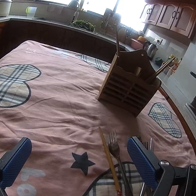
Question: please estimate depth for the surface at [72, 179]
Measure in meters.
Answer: 0.158 meters.

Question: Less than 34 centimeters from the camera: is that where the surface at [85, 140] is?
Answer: Yes.

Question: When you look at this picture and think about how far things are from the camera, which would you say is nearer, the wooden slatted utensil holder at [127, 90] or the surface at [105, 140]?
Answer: The surface at [105, 140].

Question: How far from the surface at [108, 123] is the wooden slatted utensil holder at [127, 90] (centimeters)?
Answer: 10.9 centimeters.

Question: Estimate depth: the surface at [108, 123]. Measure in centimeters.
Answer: 29.6 centimeters.

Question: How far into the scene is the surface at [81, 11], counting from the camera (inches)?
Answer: 57.9 inches.

